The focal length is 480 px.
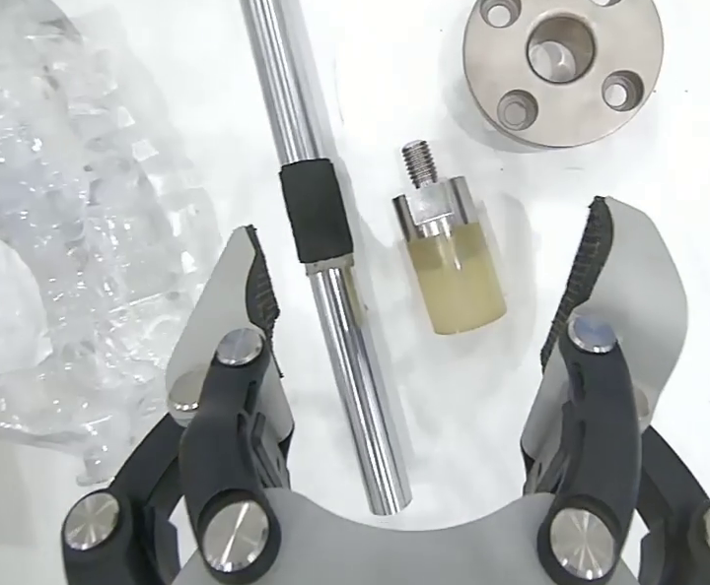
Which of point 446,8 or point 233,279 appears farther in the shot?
point 446,8

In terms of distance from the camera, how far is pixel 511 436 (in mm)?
172

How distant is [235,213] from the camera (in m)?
0.180

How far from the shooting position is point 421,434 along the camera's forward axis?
18.0 centimetres

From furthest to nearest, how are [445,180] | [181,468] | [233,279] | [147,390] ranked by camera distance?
1. [147,390]
2. [445,180]
3. [233,279]
4. [181,468]

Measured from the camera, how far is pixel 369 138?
0.162m

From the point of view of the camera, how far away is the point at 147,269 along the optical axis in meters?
0.192

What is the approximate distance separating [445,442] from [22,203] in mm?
158

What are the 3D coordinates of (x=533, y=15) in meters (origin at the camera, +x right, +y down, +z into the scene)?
(0.049, -0.079, 0.121)

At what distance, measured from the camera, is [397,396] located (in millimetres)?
180

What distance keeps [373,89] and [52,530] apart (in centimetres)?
22.5

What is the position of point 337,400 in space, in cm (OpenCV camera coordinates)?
(-0.8, 3.9, 18.6)

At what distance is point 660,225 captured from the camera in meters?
0.144

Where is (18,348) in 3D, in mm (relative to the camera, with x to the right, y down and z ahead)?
(-104, 16, 166)

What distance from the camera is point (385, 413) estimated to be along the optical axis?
177 mm

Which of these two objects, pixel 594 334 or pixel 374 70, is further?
pixel 374 70

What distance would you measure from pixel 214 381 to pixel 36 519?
199 millimetres

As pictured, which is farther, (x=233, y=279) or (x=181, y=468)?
(x=233, y=279)

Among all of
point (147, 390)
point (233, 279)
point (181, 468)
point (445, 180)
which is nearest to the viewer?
point (181, 468)

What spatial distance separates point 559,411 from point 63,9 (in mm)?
217

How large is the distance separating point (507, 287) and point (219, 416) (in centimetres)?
10.9

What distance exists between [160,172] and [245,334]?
117 millimetres

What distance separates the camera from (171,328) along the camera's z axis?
196 millimetres
